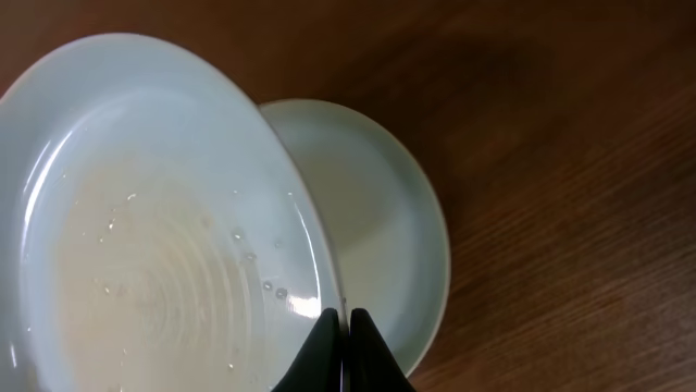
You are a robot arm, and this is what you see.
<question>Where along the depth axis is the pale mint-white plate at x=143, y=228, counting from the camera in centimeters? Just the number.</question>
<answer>13.5</answer>
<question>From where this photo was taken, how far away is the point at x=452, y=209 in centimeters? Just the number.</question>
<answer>20.4</answer>
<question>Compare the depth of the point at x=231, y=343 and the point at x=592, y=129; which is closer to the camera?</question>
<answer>point at x=231, y=343</answer>
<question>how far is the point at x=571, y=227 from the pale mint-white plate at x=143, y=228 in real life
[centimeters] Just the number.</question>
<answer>20.4</answer>
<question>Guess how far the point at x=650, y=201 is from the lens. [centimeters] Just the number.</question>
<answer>17.6</answer>
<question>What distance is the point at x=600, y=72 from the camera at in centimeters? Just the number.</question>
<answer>18.9</answer>
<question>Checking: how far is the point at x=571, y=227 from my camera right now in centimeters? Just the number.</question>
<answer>18.5</answer>
